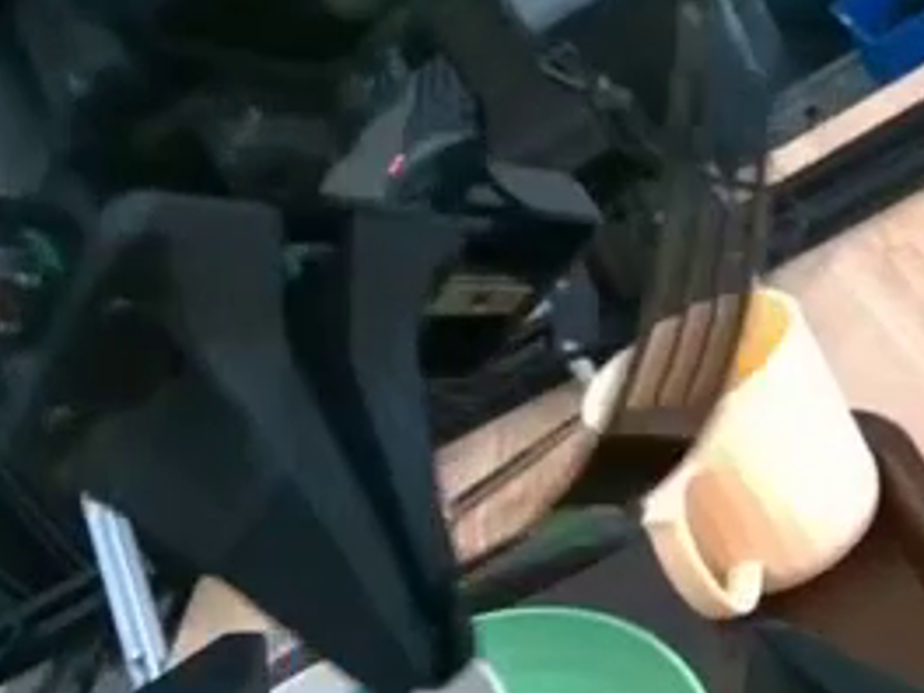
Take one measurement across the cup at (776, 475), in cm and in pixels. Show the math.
True size ≈ 10.0 cm
Opposite edges: (703, 615), (832, 370)
Size in the image = √((832 − 703)² + (615 − 370)²) = 277 px
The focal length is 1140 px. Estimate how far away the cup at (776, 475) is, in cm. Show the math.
Depth = focal length × true size / size in the image = 1140 × 10.0 / 277 = 41.2 cm
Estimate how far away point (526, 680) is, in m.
0.45
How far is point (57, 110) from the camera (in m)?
0.18
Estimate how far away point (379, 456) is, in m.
0.18
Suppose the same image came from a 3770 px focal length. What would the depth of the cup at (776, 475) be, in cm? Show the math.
Depth = focal length × true size / size in the image = 3770 × 10.0 / 277 = 136.1 cm
